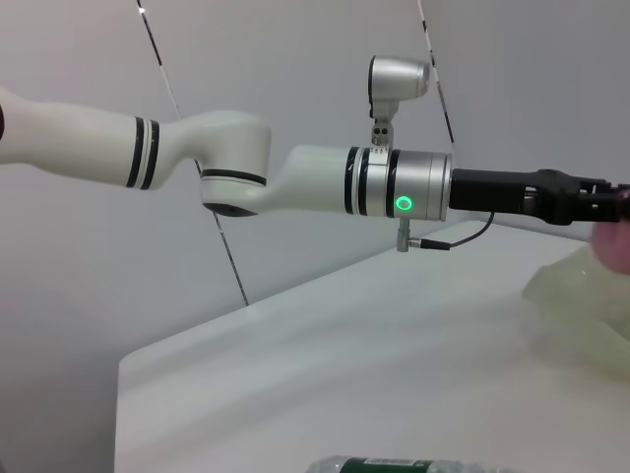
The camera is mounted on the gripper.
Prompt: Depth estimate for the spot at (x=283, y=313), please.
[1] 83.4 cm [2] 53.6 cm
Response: 1

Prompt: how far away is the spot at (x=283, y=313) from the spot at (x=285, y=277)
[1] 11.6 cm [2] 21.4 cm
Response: 1

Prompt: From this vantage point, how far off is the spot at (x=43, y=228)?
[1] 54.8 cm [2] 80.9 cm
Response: 2

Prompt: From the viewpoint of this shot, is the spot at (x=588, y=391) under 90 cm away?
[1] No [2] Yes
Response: 2

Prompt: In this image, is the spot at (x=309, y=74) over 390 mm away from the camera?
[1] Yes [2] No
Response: 1

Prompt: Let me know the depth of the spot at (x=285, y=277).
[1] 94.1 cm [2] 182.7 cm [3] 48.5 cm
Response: 1

